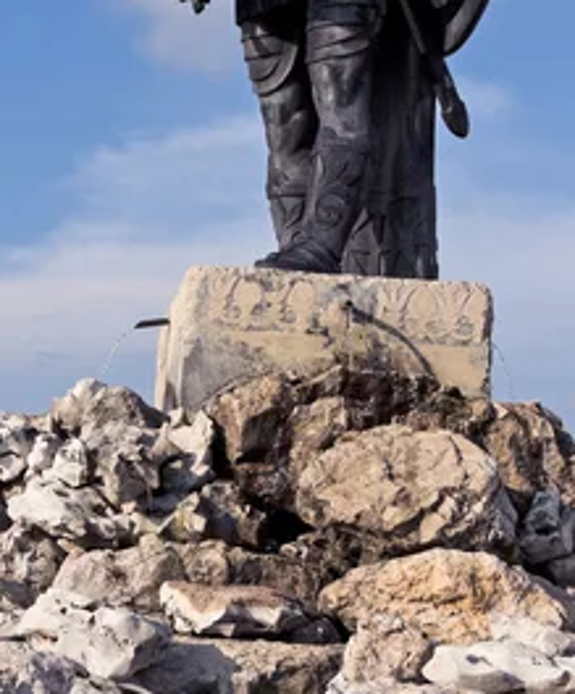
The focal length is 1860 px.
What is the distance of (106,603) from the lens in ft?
19.6

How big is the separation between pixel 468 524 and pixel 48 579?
57.1 inches

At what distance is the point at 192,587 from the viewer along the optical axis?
592 cm

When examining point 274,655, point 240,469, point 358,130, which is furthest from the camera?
point 358,130

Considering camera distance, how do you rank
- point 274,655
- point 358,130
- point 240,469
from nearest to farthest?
point 274,655 → point 240,469 → point 358,130

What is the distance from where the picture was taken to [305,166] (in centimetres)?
848

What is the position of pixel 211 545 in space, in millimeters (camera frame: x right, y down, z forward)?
(-258, 670, 6338)

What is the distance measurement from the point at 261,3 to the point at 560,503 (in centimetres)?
276

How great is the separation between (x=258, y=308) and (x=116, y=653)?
7.26ft

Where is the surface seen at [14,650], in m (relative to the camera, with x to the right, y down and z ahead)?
(-0.78, 0.86, 5.32)

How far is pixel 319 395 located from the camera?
22.8 ft

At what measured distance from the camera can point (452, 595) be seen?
19.8 ft

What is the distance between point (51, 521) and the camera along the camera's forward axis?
21.1 feet

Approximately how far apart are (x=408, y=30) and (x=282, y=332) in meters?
1.80

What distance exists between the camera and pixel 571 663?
545 centimetres

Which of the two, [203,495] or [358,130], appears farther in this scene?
[358,130]

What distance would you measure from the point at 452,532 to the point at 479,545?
12 centimetres

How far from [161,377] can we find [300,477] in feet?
4.37

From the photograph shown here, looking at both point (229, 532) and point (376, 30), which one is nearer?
point (229, 532)

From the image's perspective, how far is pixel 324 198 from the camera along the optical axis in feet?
26.3

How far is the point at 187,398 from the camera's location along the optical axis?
7.26 m

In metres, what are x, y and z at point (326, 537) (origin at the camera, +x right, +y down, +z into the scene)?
(0.14, 0.66, 6.51)

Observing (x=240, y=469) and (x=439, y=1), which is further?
(x=439, y=1)
